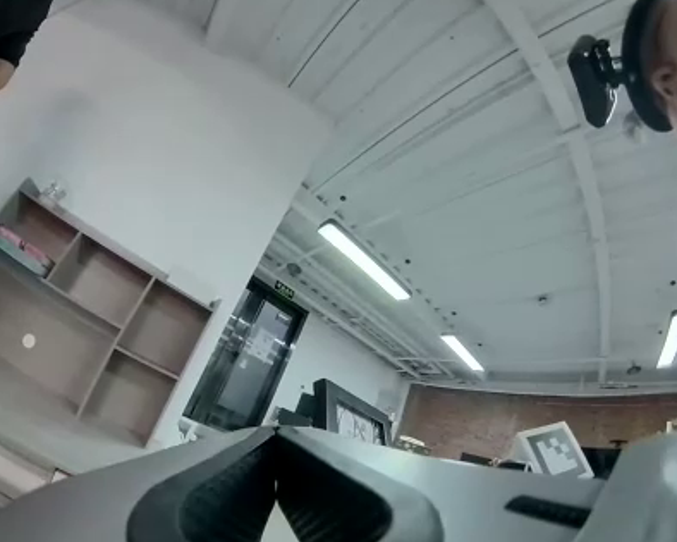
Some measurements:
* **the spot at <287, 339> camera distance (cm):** 418.9
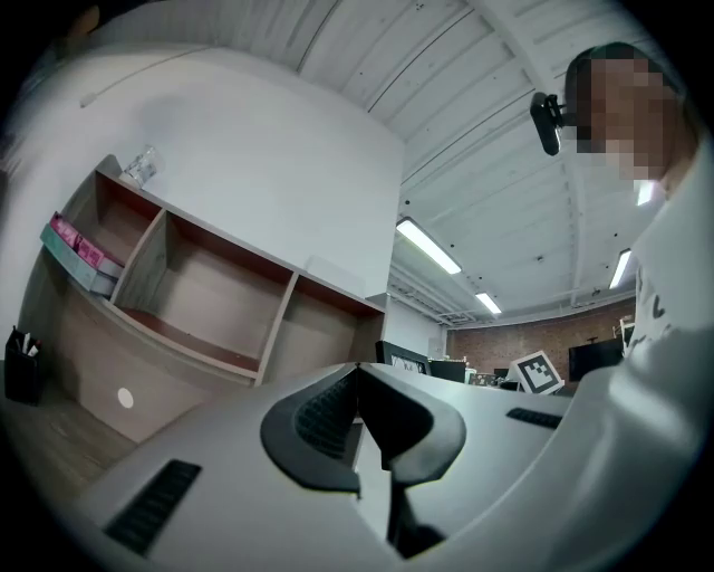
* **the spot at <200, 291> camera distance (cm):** 30.9
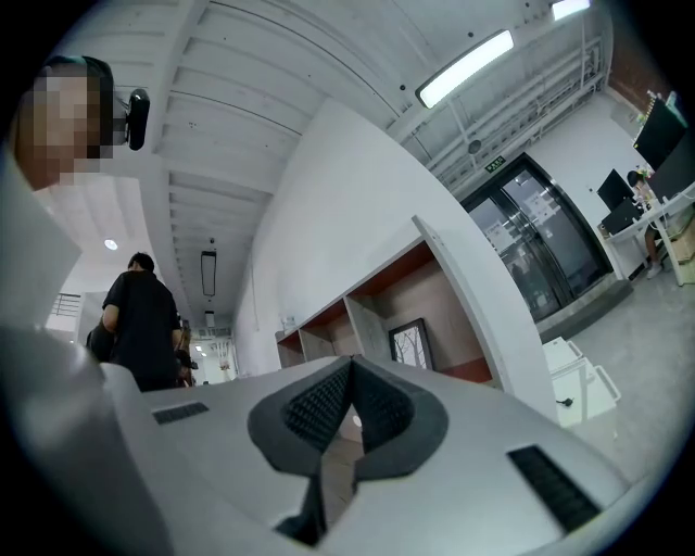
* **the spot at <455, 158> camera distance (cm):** 160.8
